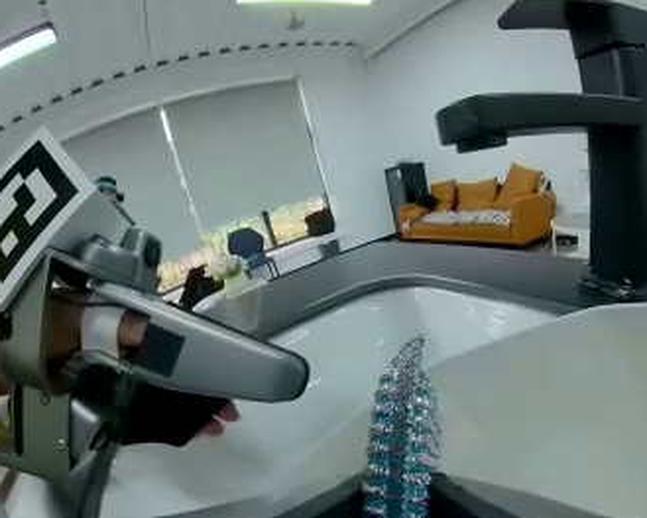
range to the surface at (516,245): 2.3 m
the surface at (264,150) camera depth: 3.7 m
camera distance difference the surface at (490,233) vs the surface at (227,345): 2.3 m
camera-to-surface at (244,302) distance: 0.4 m
